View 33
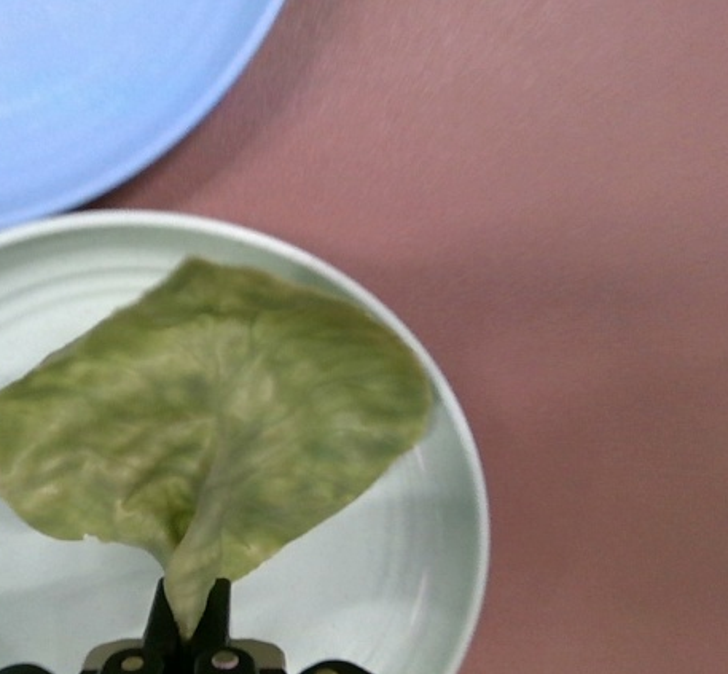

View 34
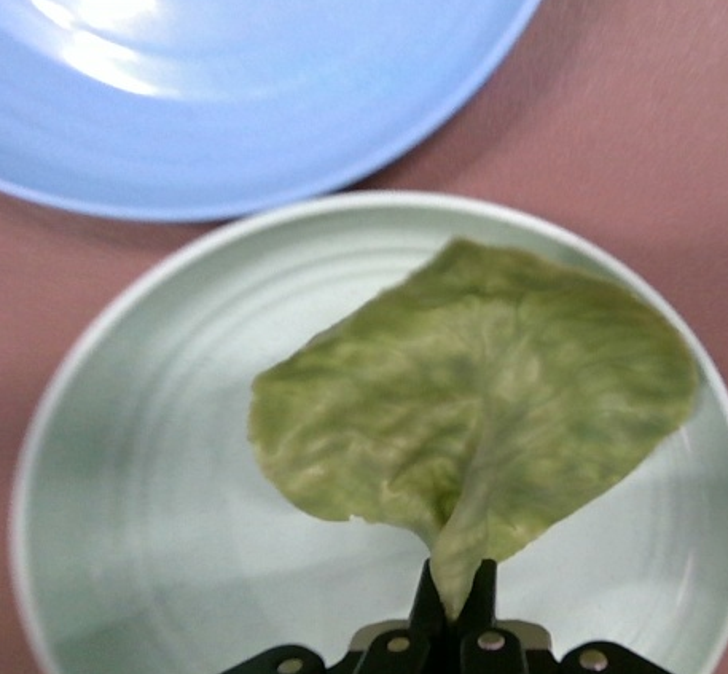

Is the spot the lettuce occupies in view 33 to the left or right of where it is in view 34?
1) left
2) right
1

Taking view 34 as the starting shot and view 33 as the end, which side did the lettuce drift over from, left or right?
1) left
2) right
2

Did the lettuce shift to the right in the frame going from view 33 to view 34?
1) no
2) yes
2

